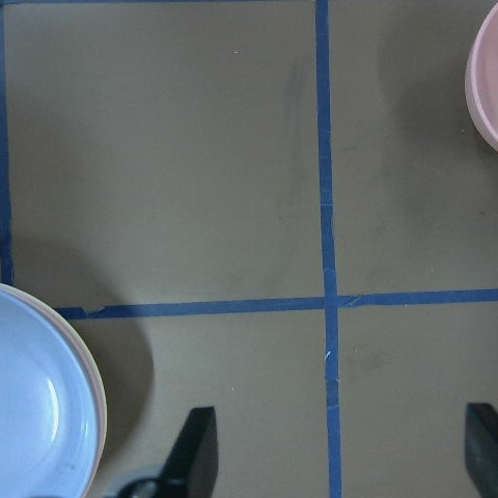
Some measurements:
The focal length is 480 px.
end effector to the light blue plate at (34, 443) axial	19.2 centimetres
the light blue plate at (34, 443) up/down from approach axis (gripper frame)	down by 11.2 centimetres
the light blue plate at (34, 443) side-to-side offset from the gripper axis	left by 21.6 centimetres
